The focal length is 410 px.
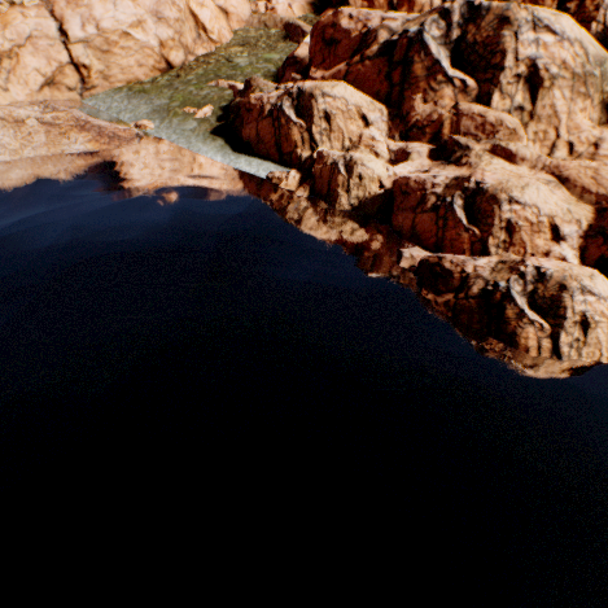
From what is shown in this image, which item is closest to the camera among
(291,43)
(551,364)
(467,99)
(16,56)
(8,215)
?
(551,364)

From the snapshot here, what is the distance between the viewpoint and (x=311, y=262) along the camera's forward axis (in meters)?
16.3

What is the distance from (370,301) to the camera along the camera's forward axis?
14434mm

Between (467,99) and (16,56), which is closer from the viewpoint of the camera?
(467,99)

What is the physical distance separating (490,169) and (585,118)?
8147 mm

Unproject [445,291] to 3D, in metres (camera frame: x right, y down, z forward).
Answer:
(5.10, -0.45, 14.72)

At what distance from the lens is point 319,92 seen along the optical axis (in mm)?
23009

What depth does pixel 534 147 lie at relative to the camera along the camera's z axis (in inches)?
869

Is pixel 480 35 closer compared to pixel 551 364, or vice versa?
pixel 551 364

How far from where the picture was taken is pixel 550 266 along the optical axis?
13.6 metres

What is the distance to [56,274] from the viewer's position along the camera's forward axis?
13899 millimetres

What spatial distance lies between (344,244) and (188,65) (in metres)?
28.0

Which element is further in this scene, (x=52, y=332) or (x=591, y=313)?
(x=591, y=313)

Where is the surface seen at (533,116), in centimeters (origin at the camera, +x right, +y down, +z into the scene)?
(1217, -991, 2179)

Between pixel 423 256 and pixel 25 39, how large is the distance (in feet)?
115

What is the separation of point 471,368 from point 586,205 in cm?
1031

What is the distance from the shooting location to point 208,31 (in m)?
39.4

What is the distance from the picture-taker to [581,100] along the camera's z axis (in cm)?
2171

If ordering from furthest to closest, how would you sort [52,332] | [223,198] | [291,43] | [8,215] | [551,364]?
[291,43] → [223,198] → [8,215] → [551,364] → [52,332]

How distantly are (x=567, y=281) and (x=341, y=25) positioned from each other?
22.6m

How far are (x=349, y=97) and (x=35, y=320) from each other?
19123mm

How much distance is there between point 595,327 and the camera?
12721mm

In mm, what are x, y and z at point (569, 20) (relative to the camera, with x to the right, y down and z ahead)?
(14796, -15728, 22970)
